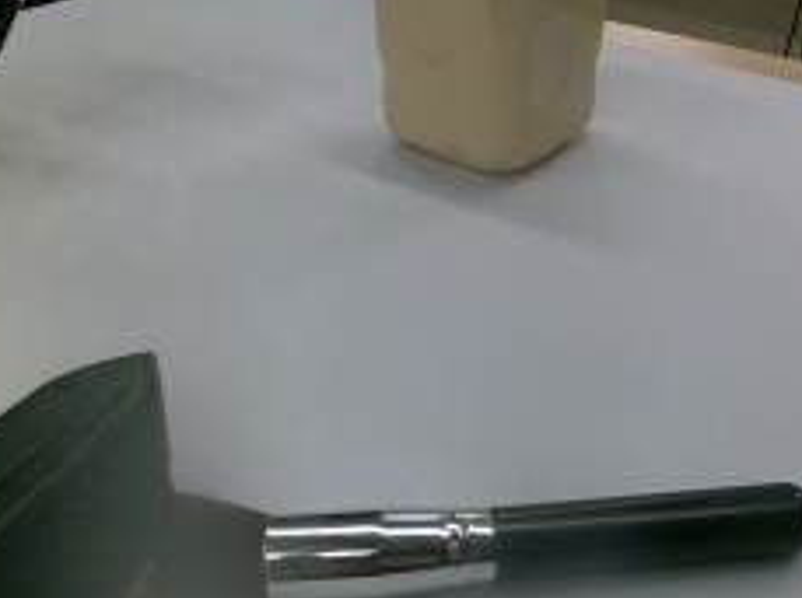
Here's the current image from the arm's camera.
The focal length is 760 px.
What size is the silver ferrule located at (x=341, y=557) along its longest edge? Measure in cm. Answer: 5.0
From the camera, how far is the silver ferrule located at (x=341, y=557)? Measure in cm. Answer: 16.9
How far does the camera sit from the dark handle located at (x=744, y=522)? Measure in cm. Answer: 17.7
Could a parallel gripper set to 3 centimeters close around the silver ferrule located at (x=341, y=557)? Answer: Yes.
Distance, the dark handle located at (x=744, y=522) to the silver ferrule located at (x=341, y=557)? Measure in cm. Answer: 9.3
